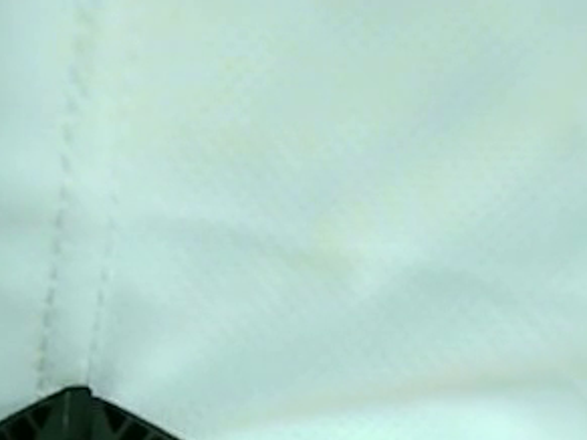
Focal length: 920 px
**which one is more distant the point at 93,25 or the point at 563,414**
The point at 563,414

**how about the white shirt located at 386,243, is it farther than 6 centimetres from the camera
Write 1 for yes and 0 for no.**
1

**Estimate the distance from the camera to the point at 551,289. (in centimetres)**
16.0 centimetres

**How far apart are the white shirt located at 386,243 and the point at 17,27 in real space, point to point, in centimetres?**
6.6 centimetres

**Out of the point at 561,71 and the point at 89,281, which one is the farther away?**
The point at 561,71

**How far does the point at 243,382 lie from the point of view of this shot, in centimetres?**
14.6 centimetres

**If I'm looking through this camera, how far away is the point at 17,27, in centimetres?**
13.0 centimetres

